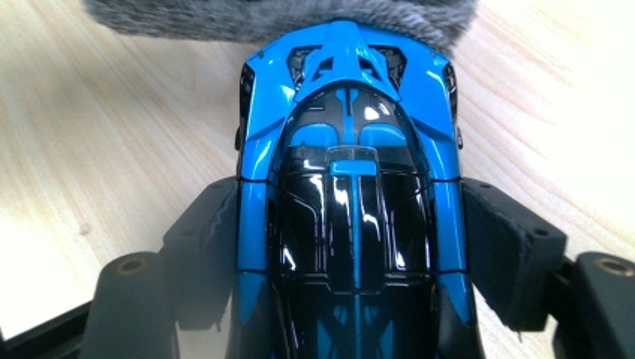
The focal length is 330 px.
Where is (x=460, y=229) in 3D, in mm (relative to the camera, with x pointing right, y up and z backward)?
(34, -12, -77)

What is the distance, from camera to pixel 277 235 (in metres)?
0.077

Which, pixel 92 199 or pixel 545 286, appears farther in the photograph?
pixel 92 199

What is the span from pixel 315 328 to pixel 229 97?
0.150 metres

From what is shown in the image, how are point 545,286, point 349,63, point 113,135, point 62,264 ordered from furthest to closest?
1. point 113,135
2. point 62,264
3. point 349,63
4. point 545,286

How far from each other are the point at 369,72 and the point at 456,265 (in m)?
0.055

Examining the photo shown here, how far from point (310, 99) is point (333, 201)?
0.031 metres

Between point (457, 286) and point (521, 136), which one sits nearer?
point (457, 286)

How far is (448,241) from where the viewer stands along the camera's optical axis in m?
0.076

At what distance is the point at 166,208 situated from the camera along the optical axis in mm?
165

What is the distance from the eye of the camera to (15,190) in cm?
17.1

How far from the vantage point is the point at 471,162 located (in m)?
0.170

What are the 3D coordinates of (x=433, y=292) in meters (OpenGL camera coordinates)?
(0.026, -0.026, -0.073)

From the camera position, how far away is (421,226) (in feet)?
0.249

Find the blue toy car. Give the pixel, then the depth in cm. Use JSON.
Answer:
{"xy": [348, 186], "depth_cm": 7.3}

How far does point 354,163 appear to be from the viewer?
7.5 centimetres

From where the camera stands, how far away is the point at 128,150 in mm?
178

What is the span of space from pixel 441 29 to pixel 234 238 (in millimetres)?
91
